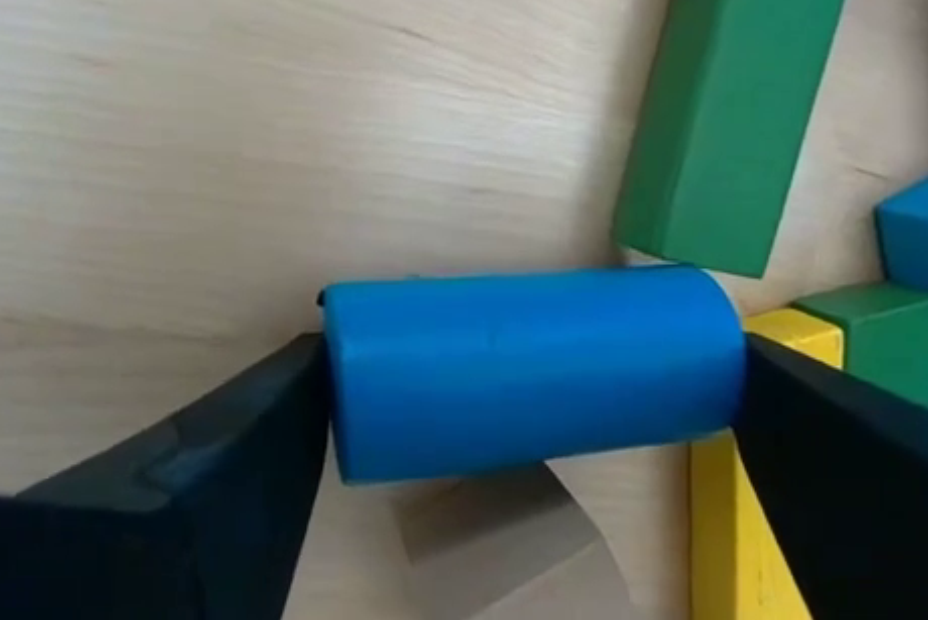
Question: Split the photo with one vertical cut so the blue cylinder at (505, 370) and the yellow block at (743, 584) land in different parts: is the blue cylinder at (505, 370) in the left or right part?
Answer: Left

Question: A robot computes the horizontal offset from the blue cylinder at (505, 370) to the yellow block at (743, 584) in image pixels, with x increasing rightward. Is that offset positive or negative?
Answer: Positive

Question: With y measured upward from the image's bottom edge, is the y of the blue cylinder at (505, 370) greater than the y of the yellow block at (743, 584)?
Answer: Yes

